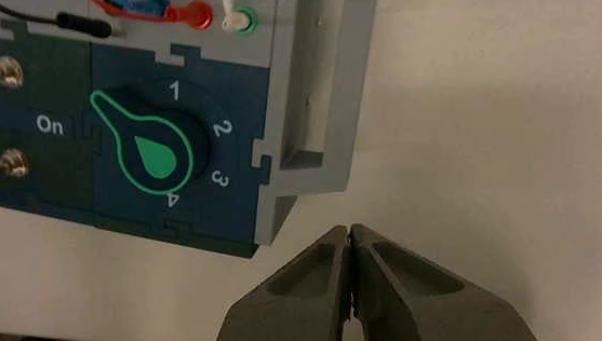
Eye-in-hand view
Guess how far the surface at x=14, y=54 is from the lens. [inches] 10.2 in
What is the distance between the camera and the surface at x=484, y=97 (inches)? 11.8 in
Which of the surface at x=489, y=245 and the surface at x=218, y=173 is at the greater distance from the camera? The surface at x=489, y=245
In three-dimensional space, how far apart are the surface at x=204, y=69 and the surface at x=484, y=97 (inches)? 7.2 in
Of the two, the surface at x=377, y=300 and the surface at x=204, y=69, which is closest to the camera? The surface at x=377, y=300
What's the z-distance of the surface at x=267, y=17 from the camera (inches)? 8.9 in
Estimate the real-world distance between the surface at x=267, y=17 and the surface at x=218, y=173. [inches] 3.4 in
